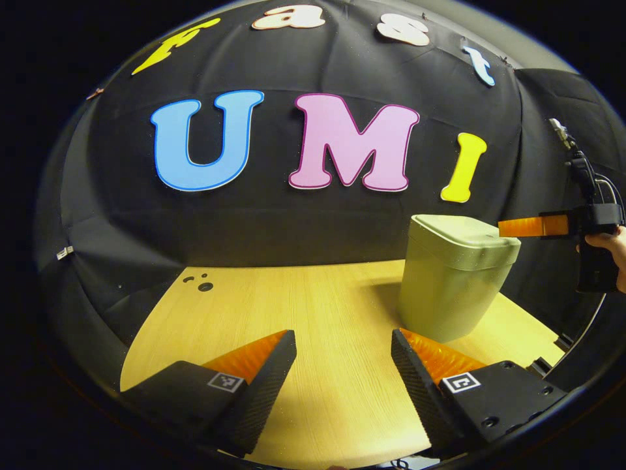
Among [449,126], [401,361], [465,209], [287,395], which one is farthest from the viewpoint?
[465,209]

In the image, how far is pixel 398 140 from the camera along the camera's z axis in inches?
19.19

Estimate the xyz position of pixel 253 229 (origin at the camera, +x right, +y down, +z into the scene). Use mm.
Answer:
(-181, -20, 620)

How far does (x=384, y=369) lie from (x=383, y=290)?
0.314 meters

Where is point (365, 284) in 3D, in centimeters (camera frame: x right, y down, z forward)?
(16.6, 18.2, 63.6)

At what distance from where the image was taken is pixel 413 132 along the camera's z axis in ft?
1.561

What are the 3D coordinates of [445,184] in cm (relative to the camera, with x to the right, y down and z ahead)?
(41.6, -18.9, 54.8)

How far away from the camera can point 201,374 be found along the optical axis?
0.068m

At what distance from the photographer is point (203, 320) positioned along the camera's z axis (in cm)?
46.1

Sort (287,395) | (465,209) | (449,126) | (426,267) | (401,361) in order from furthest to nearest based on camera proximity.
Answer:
1. (465,209)
2. (449,126)
3. (426,267)
4. (287,395)
5. (401,361)

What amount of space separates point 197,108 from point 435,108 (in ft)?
2.200

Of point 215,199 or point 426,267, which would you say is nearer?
point 426,267

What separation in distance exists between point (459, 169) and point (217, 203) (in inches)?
29.93

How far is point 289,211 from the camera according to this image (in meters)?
0.595

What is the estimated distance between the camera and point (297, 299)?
1.867ft

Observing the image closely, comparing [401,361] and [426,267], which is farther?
[426,267]

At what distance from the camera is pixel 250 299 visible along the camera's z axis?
56.5cm

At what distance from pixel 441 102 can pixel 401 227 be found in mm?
498

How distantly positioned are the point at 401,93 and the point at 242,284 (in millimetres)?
821

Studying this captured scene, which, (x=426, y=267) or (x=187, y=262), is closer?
(x=426, y=267)

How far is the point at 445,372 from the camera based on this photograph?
0.068m

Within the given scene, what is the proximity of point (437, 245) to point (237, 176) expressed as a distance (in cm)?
50.3

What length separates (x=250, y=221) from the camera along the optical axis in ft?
1.979
